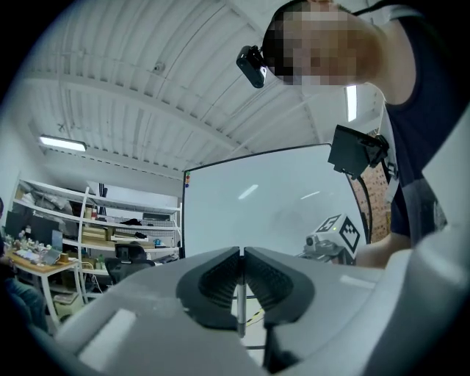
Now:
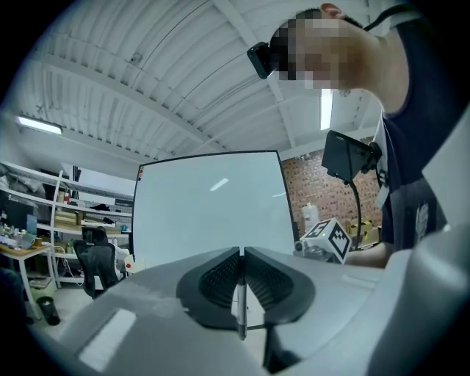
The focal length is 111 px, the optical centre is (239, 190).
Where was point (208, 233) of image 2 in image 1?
[285, 238]
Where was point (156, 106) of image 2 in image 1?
[184, 116]
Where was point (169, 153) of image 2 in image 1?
[198, 164]
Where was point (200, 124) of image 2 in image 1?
[230, 131]
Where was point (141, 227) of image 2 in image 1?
[196, 241]
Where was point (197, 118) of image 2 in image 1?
[226, 125]
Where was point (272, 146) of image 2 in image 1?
[300, 145]
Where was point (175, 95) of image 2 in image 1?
[203, 103]
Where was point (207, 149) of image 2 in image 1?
[237, 155]
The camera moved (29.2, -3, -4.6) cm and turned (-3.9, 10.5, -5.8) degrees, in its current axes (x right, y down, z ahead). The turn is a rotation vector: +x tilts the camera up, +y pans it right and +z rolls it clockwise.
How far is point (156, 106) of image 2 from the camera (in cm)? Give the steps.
In image 1: (184, 116)
Lens distortion: too large to triangulate
Estimated depth ~ 108.3 cm
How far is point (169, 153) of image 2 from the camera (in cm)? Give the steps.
In image 1: (198, 164)
Lens distortion: too large to triangulate
Estimated depth ~ 217.6 cm
